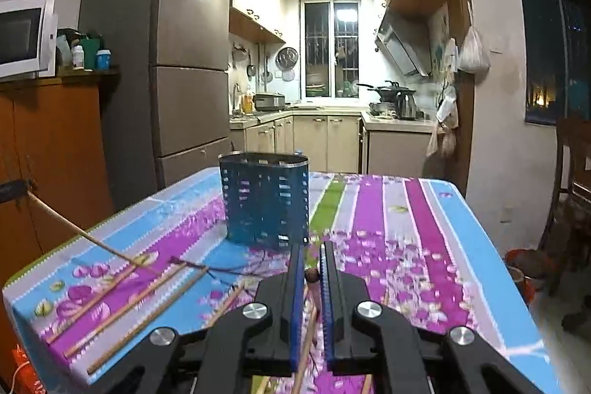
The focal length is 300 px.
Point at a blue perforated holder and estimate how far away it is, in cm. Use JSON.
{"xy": [264, 202], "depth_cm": 44.1}
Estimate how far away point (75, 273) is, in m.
0.350
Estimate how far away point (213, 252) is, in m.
0.451
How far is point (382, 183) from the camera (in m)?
0.792
